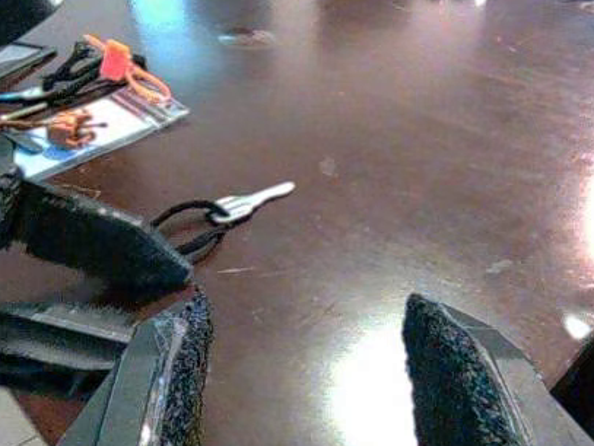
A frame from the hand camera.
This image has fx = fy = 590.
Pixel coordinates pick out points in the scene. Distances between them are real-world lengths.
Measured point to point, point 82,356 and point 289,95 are 25.3 cm apart.
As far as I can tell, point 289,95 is 39.5 cm from the camera.
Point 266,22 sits 49.7 cm from the camera.
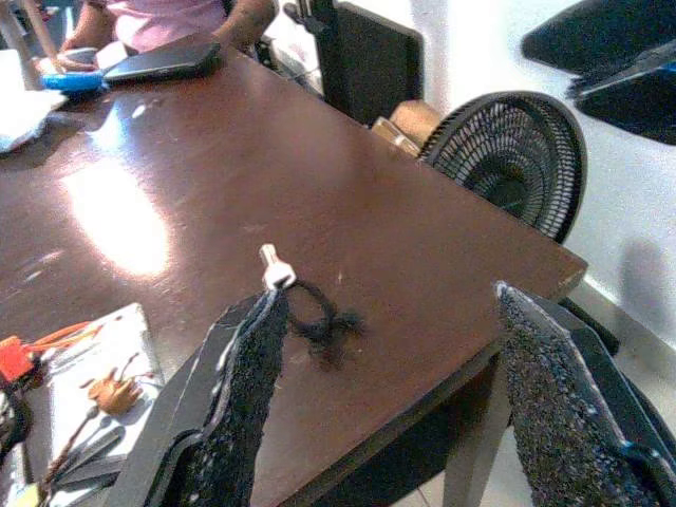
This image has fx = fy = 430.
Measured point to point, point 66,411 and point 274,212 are 18.8 cm apart.
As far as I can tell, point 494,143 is 62.6 cm from the camera.
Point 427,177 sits 34.8 cm from the camera.
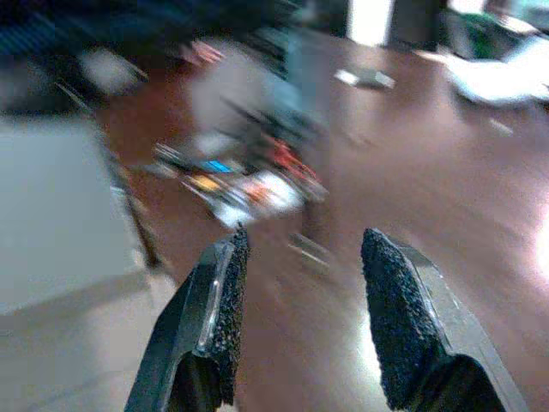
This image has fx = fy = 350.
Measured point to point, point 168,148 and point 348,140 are 23.7 cm apart.
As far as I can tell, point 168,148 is 45.1 cm from the camera.
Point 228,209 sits 33.9 cm from the camera.
